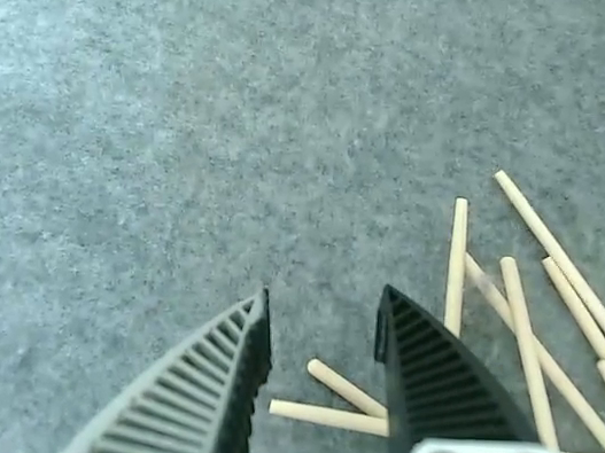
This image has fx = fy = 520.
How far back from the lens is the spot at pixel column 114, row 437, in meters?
0.084m

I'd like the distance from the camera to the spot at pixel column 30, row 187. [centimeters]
19.7cm

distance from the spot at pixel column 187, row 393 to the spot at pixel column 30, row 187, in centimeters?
13.7cm

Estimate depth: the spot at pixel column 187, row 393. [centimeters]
9.4cm

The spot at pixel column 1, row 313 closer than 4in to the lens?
No

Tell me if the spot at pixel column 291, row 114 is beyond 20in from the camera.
No

